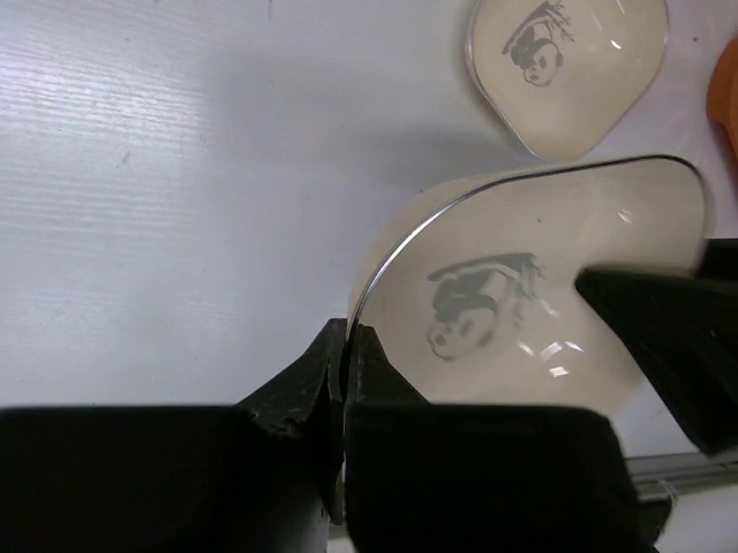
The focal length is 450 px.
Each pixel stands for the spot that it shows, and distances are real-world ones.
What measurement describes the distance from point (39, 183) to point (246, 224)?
0.125m

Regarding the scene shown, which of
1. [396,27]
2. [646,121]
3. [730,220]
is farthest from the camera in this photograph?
[730,220]

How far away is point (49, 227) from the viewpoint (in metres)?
0.283

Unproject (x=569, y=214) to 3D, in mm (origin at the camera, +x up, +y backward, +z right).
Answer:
(26, -179, 79)

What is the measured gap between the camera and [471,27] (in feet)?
1.041

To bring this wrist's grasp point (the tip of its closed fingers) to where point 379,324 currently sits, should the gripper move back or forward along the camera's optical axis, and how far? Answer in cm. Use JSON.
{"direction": "forward", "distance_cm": 1.9}

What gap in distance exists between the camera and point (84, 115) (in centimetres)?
26.9

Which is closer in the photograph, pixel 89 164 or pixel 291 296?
pixel 89 164

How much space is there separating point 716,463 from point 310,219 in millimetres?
661

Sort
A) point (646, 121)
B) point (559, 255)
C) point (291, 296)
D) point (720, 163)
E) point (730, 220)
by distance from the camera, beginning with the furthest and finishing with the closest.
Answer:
point (730, 220) → point (720, 163) → point (646, 121) → point (291, 296) → point (559, 255)

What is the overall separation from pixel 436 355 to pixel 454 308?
23mm

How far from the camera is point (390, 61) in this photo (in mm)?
311

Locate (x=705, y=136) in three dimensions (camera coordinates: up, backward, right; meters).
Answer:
(0.134, -0.416, 0.312)

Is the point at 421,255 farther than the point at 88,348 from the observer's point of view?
No

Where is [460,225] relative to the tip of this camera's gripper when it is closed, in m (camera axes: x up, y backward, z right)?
(0.037, -0.013, 0.039)

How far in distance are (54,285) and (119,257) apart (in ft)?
0.145

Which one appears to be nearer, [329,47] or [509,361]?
[509,361]

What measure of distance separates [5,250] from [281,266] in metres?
0.173

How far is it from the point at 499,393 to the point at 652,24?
310 mm

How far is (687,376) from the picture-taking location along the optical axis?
17.0 cm

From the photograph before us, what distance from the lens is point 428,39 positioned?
313mm

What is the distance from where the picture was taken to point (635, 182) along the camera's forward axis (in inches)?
6.80

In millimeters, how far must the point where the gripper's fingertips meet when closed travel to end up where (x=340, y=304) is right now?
213

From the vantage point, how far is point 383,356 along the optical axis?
10.9 cm

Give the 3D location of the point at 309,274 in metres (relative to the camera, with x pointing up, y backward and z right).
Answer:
(0.005, -0.346, -0.045)

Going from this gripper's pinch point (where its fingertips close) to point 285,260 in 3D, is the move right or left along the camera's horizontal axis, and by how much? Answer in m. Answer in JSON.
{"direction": "left", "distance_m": 0.056}

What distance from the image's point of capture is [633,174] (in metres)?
0.170
